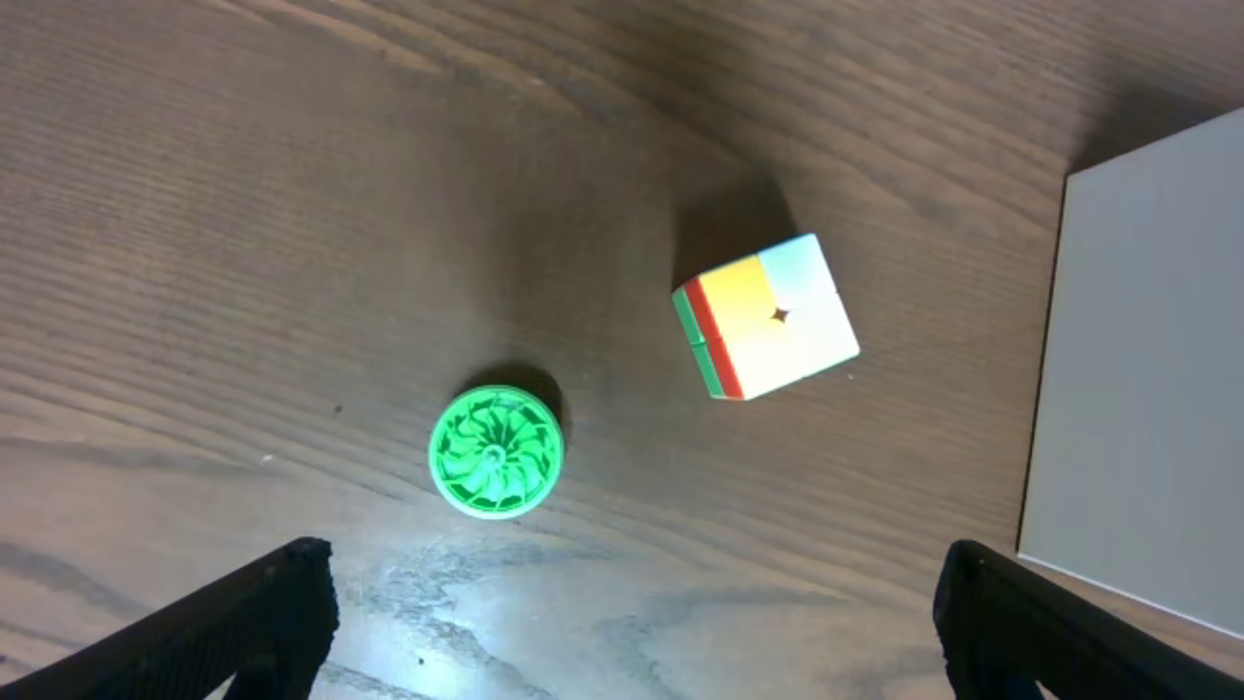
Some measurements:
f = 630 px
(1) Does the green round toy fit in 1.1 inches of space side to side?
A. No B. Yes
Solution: A
